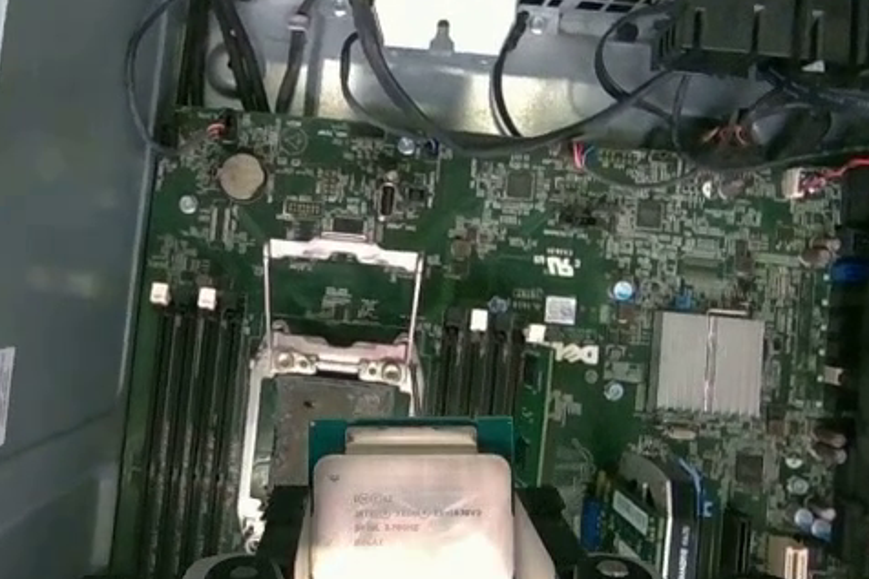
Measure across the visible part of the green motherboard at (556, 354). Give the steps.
Physical size: about 30.1 cm
Opposite edges: (136, 350), (822, 357)
Size in pixels = sqrt((822 - 136)^2 + (357 - 350)^2) = 686 px
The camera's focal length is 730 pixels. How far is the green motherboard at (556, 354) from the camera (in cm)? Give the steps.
Distance from the camera = focal length * physical size / size in pixels = 730 * 30.1 / 686 = 32.0 cm
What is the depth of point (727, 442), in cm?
31.3
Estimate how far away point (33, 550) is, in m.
0.25
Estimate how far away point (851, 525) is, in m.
0.30
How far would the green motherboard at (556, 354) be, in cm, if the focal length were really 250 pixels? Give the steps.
Distance from the camera = focal length * physical size / size in pixels = 250 * 30.1 / 686 = 11.0 cm
